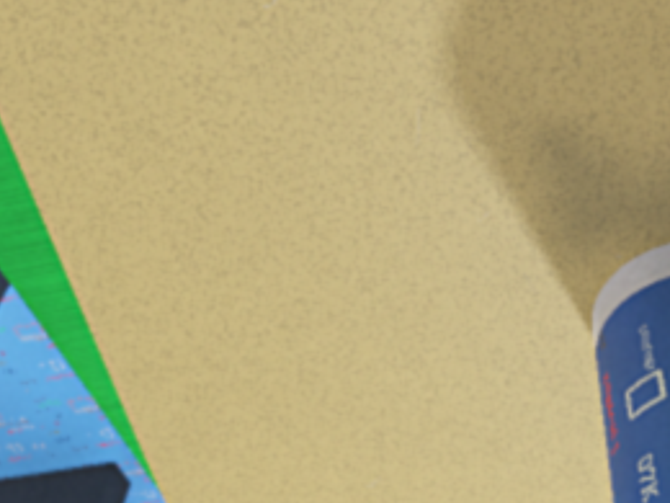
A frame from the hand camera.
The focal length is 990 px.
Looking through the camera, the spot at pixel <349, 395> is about 0.367 m away.
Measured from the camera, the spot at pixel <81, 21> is 0.282 m away.
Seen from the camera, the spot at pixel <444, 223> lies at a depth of 0.310 m.
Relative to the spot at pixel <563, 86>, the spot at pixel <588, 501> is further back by 0.119 m.
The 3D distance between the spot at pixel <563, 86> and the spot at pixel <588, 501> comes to 0.194 m.
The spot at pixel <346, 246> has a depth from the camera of 0.321 m.
